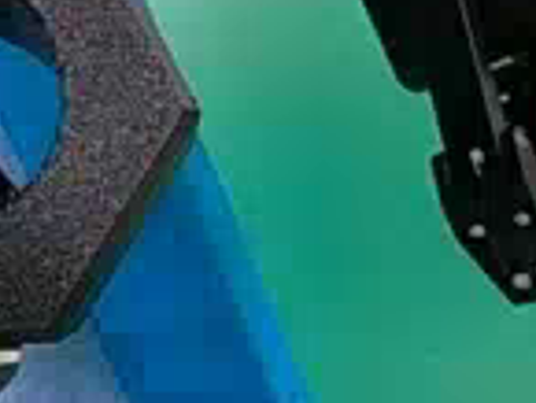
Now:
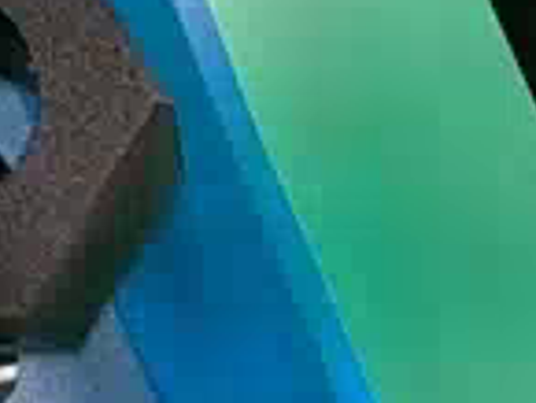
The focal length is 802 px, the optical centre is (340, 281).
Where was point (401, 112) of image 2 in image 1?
[342, 77]
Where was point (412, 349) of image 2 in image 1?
[342, 297]
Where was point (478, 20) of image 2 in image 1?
out of view
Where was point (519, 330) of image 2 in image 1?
[451, 286]
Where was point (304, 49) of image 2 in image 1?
[248, 15]
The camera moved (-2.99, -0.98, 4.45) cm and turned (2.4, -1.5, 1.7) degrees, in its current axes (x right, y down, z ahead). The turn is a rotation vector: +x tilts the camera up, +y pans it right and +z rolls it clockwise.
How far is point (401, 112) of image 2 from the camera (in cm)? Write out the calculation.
Match in image 1: (342, 77)
Lens distortion: small
Corrected for the turn = (342, 77) rotated by (-2.4, 1.5, -1.7) degrees = (357, 112)
Parallax in x = 357 - 401 = -44 px
Pixels from centre = 357 - 340 = 17 px
Depth = (focal length · move right - pixels from centre · move ahead) / parallax = (802 · (-2.99) - 17 · 4.45) / (-44) = (-2397.98 - 75.65) / (-44) = -2473.63 / (-44) = 56.2 cm
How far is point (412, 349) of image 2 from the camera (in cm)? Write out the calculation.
Match in image 1: (342, 297)
Lens distortion: small
Corrected for the turn = (342, 297) rotated by (-2.4, 1.5, -1.7) degrees = (364, 330)
Parallax in x = 364 - 412 = -48 px
Pixels from centre = 364 - 340 = 24 px
Depth = (focal length · move right - pixels from centre · move ahead) / parallax = (802 · (-2.99) - 24 · 4.45) / (-48) = (-2397.98 - 106.8) / (-48) = -2504.78 / (-48) = 52.2 cm
